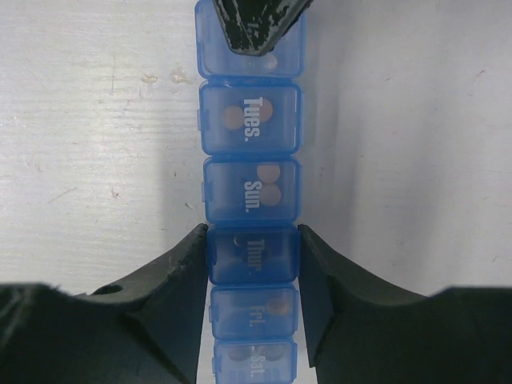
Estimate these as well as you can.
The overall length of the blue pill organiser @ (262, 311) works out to 3.9 centimeters.
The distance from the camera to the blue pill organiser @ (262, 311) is 13.8 centimeters.
